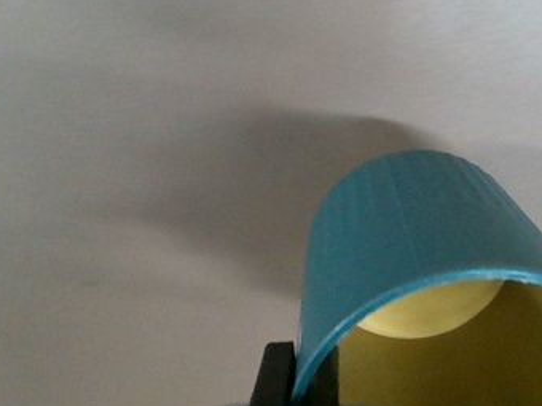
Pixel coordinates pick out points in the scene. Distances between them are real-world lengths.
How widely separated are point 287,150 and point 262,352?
103mm

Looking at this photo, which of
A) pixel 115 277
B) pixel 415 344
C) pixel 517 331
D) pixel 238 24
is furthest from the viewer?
pixel 115 277

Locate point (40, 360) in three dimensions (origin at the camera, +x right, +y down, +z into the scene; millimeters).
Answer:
(-115, 79, 333)

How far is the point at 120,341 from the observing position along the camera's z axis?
32.0cm

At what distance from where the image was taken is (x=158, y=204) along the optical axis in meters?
0.289

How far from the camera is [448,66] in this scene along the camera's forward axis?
0.241 m

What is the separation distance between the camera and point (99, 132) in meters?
0.282

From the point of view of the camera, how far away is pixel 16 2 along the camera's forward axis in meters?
0.268

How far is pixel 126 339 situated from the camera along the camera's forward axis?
31.9 centimetres

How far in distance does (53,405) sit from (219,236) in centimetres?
13.5

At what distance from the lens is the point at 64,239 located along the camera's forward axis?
306 millimetres

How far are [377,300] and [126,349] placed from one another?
227mm

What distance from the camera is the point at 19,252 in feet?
1.026

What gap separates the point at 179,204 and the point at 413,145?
4.28 inches

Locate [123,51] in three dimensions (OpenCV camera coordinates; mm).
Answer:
(-62, -65, 267)

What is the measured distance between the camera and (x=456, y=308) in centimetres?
22.3

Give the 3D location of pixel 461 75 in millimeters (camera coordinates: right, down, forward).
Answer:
(77, -52, 241)

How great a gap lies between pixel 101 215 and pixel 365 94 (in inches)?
5.32

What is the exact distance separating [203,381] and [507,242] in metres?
0.219

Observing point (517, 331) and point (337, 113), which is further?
point (337, 113)

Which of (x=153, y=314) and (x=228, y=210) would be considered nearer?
(x=228, y=210)

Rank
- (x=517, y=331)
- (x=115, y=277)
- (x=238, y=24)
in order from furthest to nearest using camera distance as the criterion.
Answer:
(x=115, y=277), (x=238, y=24), (x=517, y=331)
